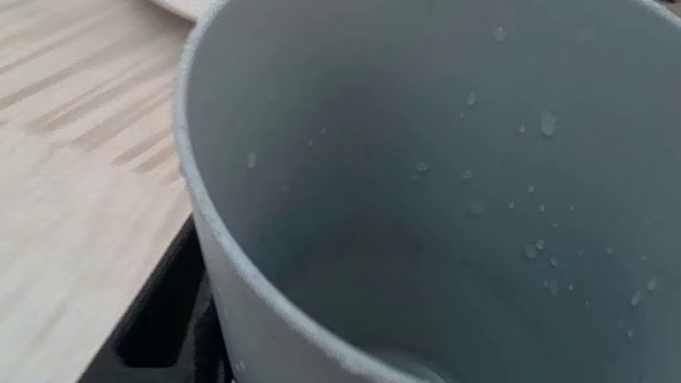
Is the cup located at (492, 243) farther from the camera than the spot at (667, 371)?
yep
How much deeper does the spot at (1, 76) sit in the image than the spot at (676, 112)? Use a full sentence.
Relative to the camera, the spot at (1, 76) is deeper than the spot at (676, 112) by 203 millimeters.
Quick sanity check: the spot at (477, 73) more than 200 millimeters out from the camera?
nope
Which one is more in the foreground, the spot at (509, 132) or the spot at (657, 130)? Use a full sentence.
Between the spot at (509, 132) and the spot at (657, 130), the lens is nearest to the spot at (657, 130).
